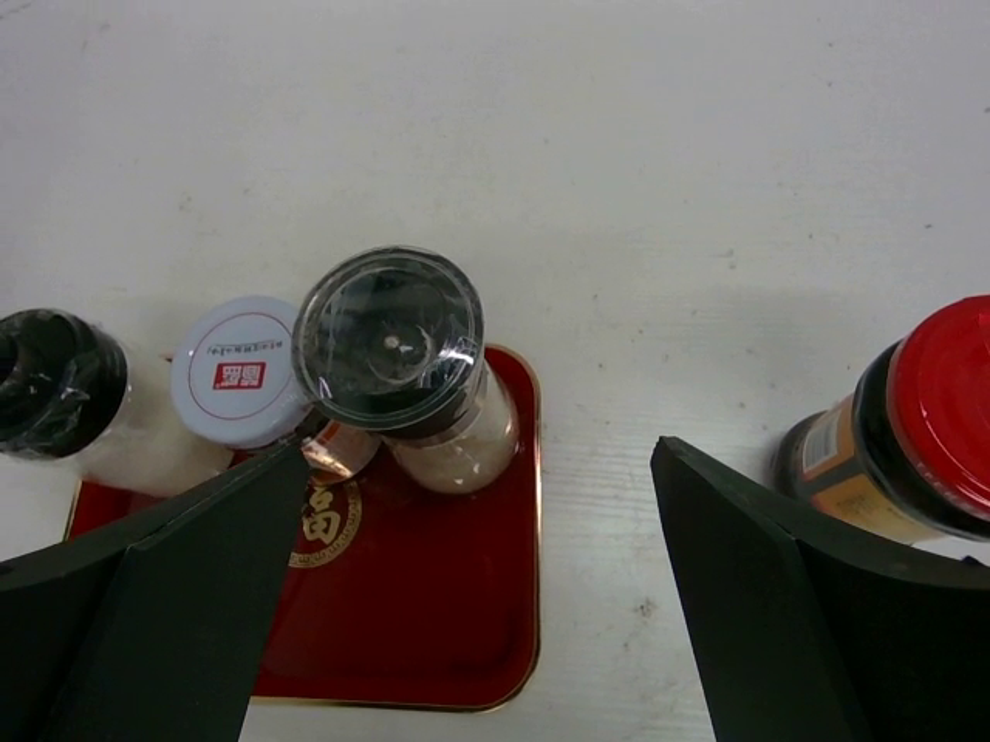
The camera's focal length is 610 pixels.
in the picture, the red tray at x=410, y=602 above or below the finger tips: below
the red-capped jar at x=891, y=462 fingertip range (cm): 12.1
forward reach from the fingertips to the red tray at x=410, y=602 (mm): 23
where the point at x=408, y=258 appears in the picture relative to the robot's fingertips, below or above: above
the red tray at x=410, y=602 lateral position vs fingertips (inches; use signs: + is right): -1.4
